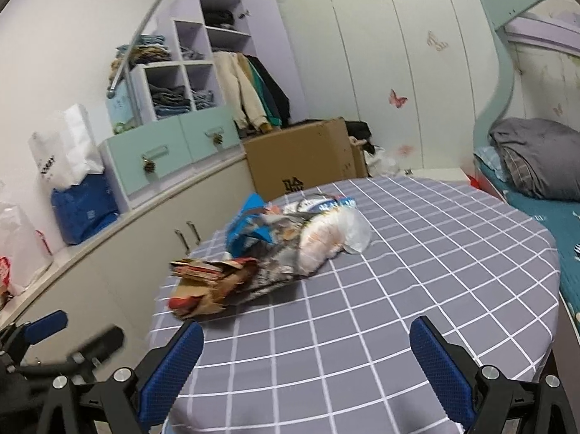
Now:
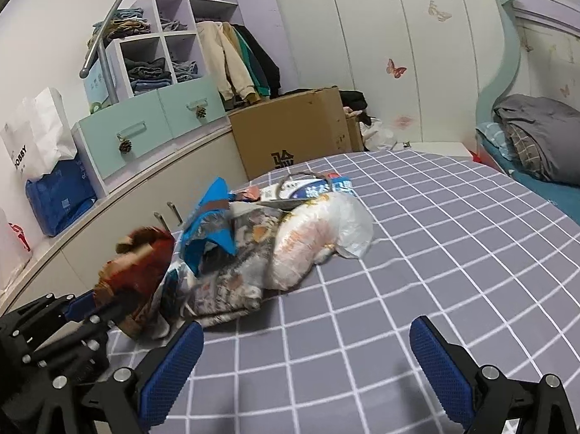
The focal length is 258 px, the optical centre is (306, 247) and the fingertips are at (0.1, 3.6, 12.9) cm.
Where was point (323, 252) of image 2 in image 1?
[334, 249]
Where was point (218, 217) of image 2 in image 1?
[259, 220]
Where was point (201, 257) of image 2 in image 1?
[242, 251]
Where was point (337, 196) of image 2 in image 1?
[344, 209]
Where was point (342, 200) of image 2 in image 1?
[348, 212]
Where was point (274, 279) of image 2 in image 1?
[300, 266]
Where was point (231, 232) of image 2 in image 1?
[268, 232]
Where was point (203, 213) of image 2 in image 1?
[246, 217]
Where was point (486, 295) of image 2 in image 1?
[472, 291]
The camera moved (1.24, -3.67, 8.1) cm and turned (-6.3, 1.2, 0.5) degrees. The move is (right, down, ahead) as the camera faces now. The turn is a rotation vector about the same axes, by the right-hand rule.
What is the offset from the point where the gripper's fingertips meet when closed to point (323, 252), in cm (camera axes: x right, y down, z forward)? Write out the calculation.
Same point in image 1: (334, 249)
Lens distortion: small
Without the rotation = (334, 249) rotated by (6.3, -1.2, -0.5) degrees = (329, 220)
Parallax in y = 220 - 252 = -32 px
Pixels from centre = 220 - 247 = -27 px
Depth = (focal length * move down - pixels from centre * move ahead) / parallax = (258 * (-3.67) - (-27) * 8.1) / (-32) = (-946.86 - (-218.7)) / (-32) = -728.16 / (-32) = 22.8 cm
Right of the camera = (x - centre x) * depth / focal length = (323 - 306) * 22.8 / 258 = 1.5 cm
Down from the camera = (y - centre y) * depth / focal length = (252 - 247) * 22.8 / 258 = 0.4 cm
From the fingertips = (right, down, depth) - fingertips = (1.5, 0.4, 22.8) - (0.1, 3.6, 12.9) = (1.4, -3.2, 9.9) cm
Between the fingers? no
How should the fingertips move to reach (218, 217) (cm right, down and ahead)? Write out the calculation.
Same point in image 1: (259, 220)
Lens distortion: too large to triangulate
Depth: about 21.2 cm
Right of the camera: about -7.6 cm
Down from the camera: about -2.5 cm
From the fingertips = (right, down, depth) - fingertips = (-7.6, -2.5, 21.2) - (0.1, 3.6, 12.9) = (-7.7, -6.1, 8.3) cm
Between the fingers? no
